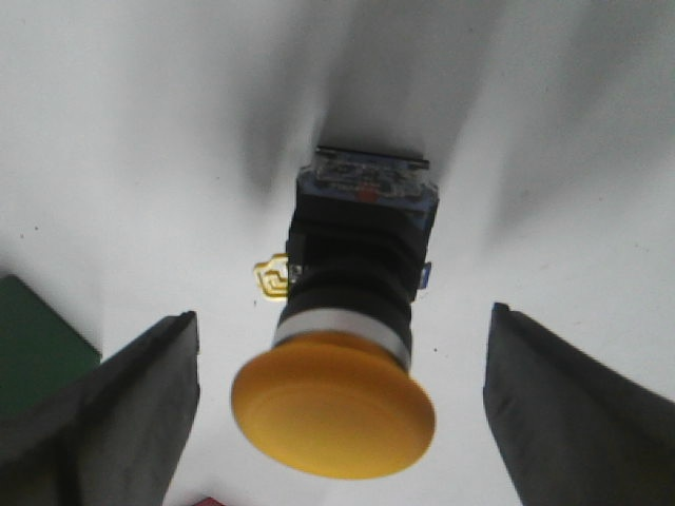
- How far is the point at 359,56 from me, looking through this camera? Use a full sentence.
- The depth at the point at 359,56 is 4.9 inches.
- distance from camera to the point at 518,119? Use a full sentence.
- The point at 518,119 has a depth from the camera of 5.0 inches.
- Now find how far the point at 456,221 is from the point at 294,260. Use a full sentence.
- The segment joining the point at 294,260 and the point at 456,221 has a length of 2.1 inches.
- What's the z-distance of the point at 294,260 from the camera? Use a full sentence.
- The range from the camera to the point at 294,260 is 4.6 inches.
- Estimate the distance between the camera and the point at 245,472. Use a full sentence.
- Along the camera's viewing axis, the point at 245,472 is 9.4 inches out.
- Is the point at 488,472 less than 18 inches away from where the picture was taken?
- yes
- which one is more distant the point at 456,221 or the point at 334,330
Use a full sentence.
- Comparing the point at 456,221 with the point at 334,330, the object at greater depth is the point at 456,221.
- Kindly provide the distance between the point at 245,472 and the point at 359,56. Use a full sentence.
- The straight-line distance between the point at 245,472 and the point at 359,56 is 7.7 inches.
